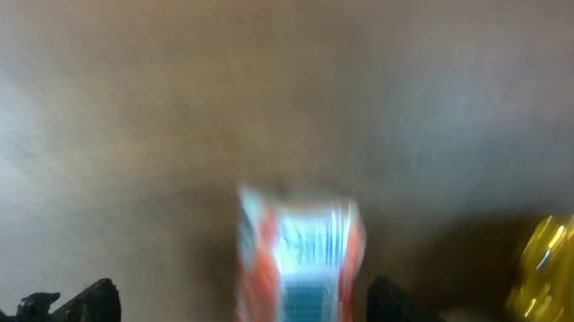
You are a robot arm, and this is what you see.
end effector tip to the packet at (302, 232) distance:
2.5 centimetres.
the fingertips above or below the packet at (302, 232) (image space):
Below.
